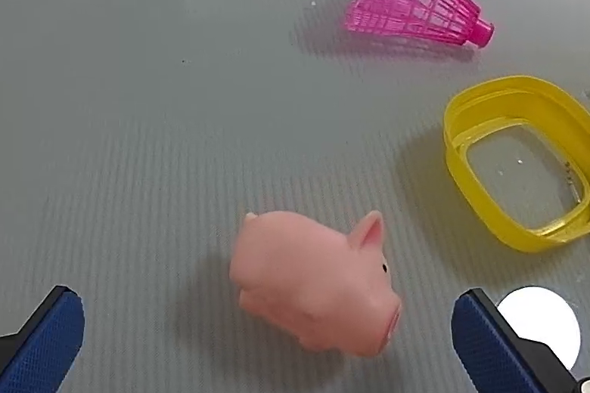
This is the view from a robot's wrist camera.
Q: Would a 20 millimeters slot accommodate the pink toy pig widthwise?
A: No
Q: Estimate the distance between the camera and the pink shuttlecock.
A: 194 millimeters
